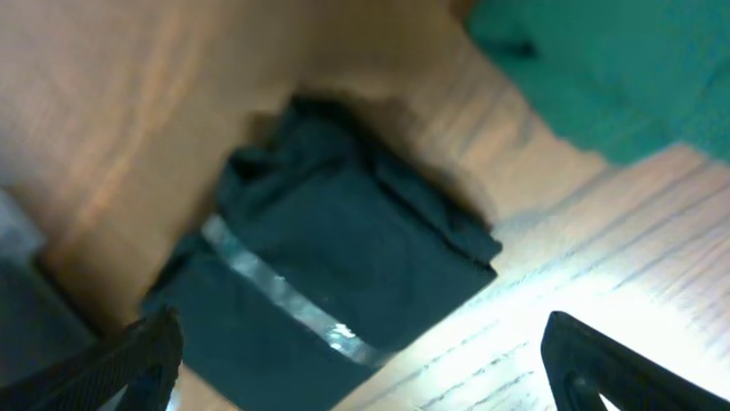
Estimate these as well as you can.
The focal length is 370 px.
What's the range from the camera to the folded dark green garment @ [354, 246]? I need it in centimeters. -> Approx. 18.2 cm
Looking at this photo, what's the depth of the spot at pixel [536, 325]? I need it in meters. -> Approx. 0.206 m
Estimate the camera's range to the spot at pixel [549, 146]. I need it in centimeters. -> Approx. 18.9 cm
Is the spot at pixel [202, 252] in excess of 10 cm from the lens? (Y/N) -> Y
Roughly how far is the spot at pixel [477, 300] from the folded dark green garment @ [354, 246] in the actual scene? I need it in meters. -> Approx. 0.084 m
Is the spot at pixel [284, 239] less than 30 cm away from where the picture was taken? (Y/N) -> Y
